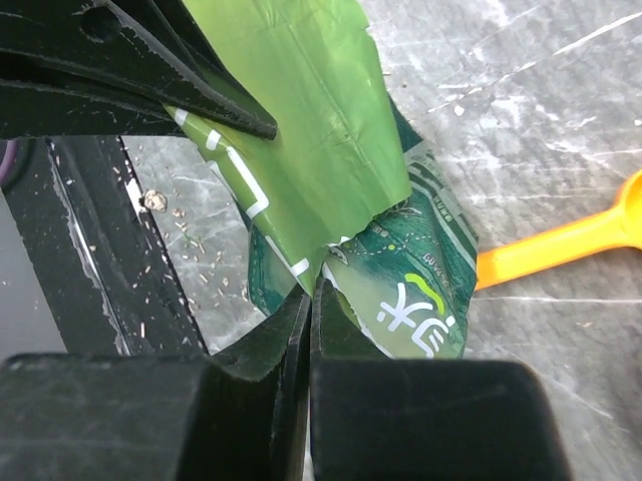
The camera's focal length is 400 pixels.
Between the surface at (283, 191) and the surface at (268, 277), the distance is 2 inches.
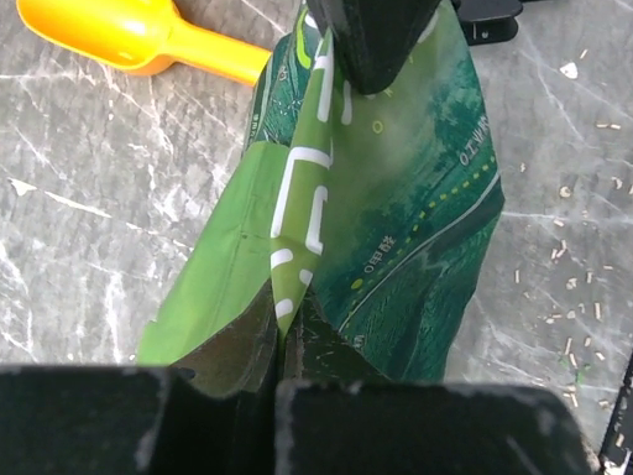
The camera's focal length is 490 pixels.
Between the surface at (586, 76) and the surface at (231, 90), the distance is 9 inches.
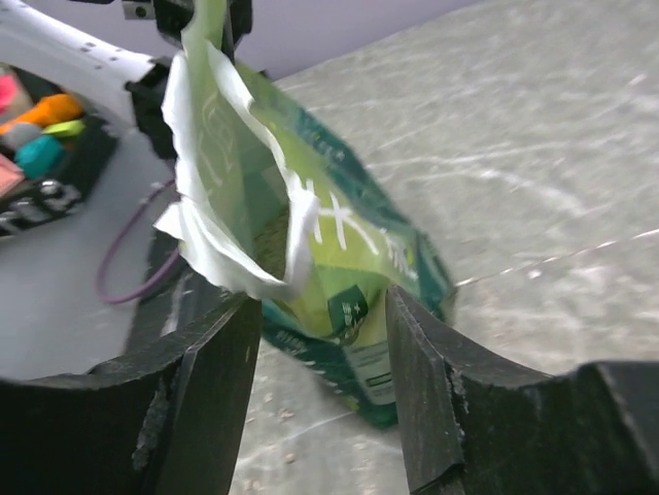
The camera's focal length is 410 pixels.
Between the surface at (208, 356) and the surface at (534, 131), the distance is 16 inches.
